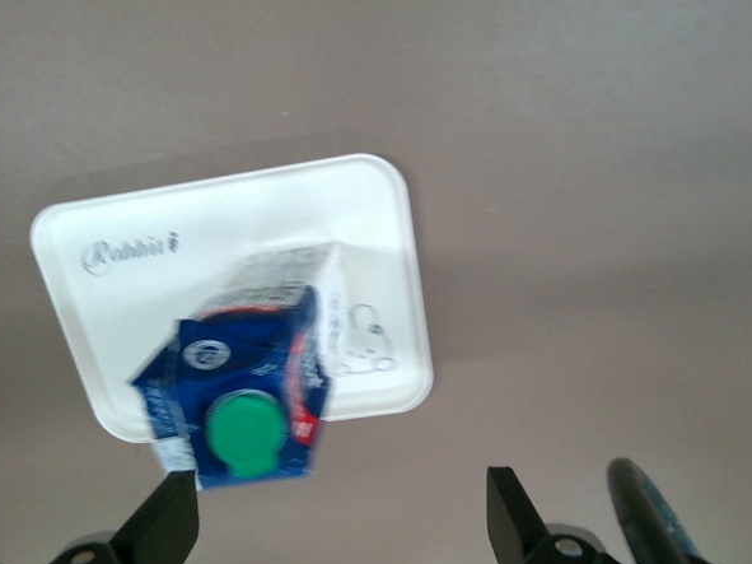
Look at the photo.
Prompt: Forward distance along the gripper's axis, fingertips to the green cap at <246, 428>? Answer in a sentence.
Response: The green cap at <246, 428> lies ahead of the gripper tips, along the gripper axis, by 0.048 m.

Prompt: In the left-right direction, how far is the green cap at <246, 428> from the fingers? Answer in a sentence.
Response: The side-to-side move that centers the gripper on the green cap at <246, 428> is 0.044 m to the left.

